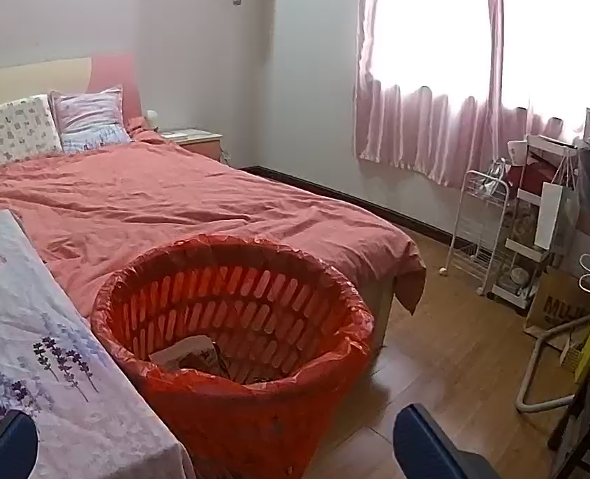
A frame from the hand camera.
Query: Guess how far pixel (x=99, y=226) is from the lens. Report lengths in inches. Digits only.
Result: 47.1
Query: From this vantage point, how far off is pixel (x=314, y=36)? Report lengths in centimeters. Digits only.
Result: 286.0
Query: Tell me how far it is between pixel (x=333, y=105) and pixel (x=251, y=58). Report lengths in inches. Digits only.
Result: 31.9
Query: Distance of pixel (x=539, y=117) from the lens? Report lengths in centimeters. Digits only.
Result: 192.0
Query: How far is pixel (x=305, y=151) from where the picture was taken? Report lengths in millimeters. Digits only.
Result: 3177
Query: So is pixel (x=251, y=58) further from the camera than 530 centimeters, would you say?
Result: no
